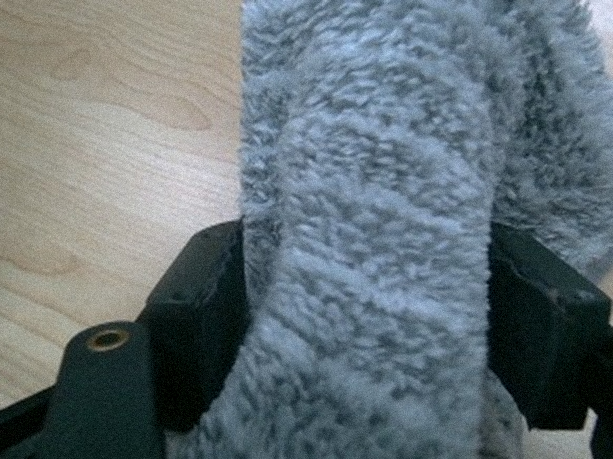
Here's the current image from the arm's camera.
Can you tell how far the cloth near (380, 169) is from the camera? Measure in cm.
6.1 centimeters
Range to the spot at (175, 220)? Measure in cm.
13.8 centimeters
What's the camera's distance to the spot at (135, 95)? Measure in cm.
15.5 centimeters
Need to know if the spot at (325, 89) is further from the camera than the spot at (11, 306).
no
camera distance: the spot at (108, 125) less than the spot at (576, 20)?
no
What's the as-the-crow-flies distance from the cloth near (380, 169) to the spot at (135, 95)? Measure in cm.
12.1 centimeters
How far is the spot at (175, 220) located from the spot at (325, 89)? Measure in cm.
8.4 centimeters
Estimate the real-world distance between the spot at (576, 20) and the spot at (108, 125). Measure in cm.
13.4 centimeters
